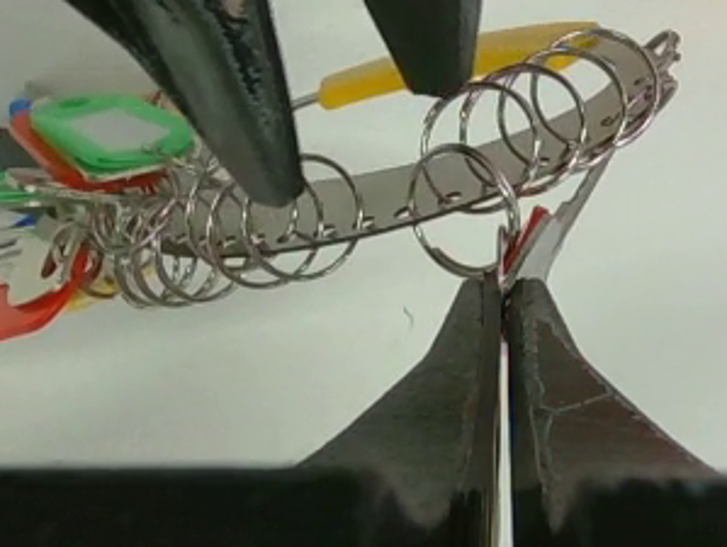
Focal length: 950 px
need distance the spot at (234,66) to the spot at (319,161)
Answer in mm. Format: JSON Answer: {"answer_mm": 235}
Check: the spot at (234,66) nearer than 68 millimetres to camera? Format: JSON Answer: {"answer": false}
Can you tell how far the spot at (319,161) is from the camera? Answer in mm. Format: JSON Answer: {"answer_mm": 343}
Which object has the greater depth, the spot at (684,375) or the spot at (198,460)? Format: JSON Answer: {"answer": "spot at (684,375)"}
